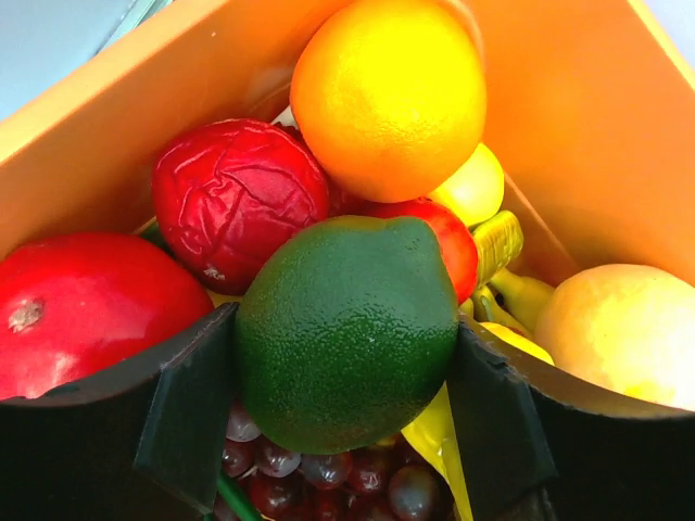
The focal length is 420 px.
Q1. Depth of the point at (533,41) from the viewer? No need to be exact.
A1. 17 centimetres

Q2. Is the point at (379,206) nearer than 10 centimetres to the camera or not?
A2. no

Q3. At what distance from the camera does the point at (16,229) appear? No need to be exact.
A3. 12 centimetres

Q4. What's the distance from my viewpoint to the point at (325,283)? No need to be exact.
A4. 11 centimetres

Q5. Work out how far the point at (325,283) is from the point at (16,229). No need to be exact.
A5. 9 centimetres

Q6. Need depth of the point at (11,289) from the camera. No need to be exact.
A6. 11 centimetres

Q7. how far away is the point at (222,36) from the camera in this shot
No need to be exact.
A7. 13 centimetres

